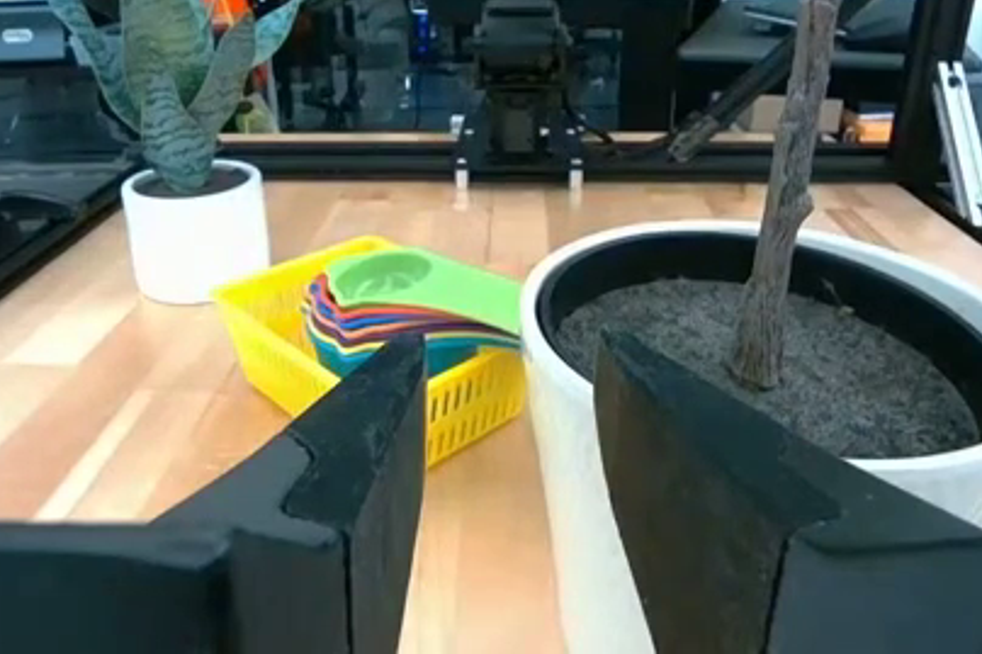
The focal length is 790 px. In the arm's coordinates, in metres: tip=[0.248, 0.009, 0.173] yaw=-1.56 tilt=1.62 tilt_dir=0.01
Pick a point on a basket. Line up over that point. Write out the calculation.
Basket: at (480, 390)
Spot straight below the gripper: below the picture
Error right in the picture ≈ 0.010 m
Error up in the picture ≈ 0.227 m
Picture right, in the arm's axes = (cos(yaw), sin(yaw)) = (cos(-1.56), sin(-1.56)) = (0.011, -1.000)
Picture up, in the arm's axes = (-sin(yaw), cos(yaw)) = (1.000, 0.011)
Move = error right × picture right + error up × picture up = 0.010 × (0.011, -1.000) + 0.227 × (1.000, 0.011) = (0.227, -0.008) m
Goal = tip + move = (0.248, 0.009) + (0.227, -0.008) = (0.475, 0.001) m
Distance to move = √(0.227² + (-0.008)²) = 0.227 m
Lined up before moving (within 0.02 m)? 0.227 ≥ 0.02, so no
